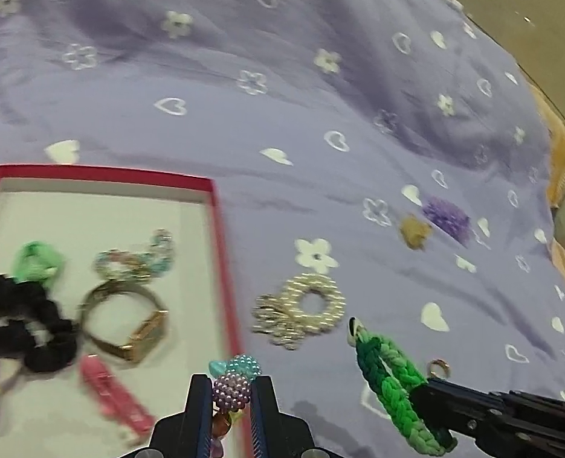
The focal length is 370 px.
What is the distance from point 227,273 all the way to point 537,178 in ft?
2.964

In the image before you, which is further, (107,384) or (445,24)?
(445,24)

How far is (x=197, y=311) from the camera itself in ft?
0.857

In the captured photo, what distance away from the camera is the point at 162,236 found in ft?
0.913

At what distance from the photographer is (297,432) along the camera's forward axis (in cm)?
8.5

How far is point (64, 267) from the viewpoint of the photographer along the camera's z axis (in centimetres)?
24.7

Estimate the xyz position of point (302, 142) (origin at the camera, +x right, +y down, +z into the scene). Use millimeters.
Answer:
(29, -119, 505)

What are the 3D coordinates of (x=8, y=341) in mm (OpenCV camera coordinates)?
(-160, 61, 168)

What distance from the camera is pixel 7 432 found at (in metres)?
0.142

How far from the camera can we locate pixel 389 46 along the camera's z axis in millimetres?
577

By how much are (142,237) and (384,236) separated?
0.906 ft

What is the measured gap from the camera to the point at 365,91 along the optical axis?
600 millimetres

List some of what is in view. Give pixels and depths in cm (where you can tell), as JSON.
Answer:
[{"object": "red-rimmed tray", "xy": [54, 172], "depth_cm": 29.6}, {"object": "purple bedspread", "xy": [247, 78], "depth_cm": 52.1}, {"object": "black scrunchie", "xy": [17, 325], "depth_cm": 17.7}, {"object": "pink clip", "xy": [114, 400], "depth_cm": 17.8}, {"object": "watch", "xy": [132, 328]}]

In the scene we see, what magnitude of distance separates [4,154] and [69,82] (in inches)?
5.27

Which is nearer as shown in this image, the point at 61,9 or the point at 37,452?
the point at 37,452

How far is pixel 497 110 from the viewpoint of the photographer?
690 millimetres

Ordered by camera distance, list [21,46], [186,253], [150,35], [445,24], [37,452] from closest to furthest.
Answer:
1. [37,452]
2. [186,253]
3. [21,46]
4. [150,35]
5. [445,24]

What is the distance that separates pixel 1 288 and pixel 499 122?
34.37 inches
